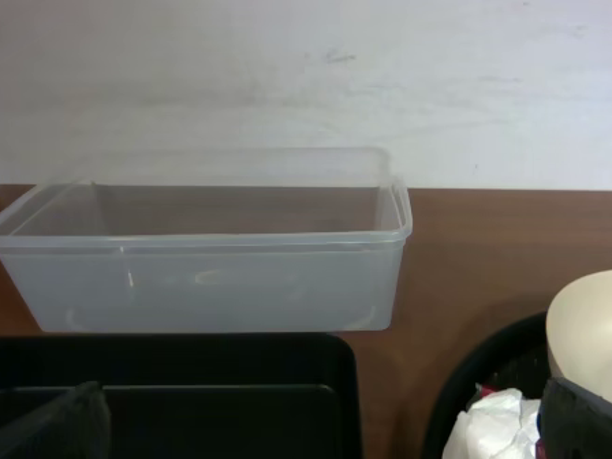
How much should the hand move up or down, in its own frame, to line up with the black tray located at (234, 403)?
15.4 cm down
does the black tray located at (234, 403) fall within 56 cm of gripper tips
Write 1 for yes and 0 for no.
1
